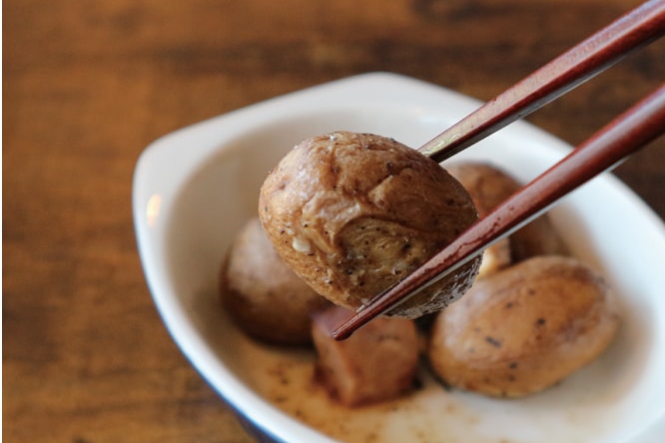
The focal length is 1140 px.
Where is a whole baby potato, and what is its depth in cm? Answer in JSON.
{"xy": [365, 220], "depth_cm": 20.1}
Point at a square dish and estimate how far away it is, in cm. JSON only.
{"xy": [437, 422], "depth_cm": 29.4}
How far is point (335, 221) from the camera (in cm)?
20.1
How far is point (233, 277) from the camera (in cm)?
29.8
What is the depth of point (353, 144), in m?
0.206
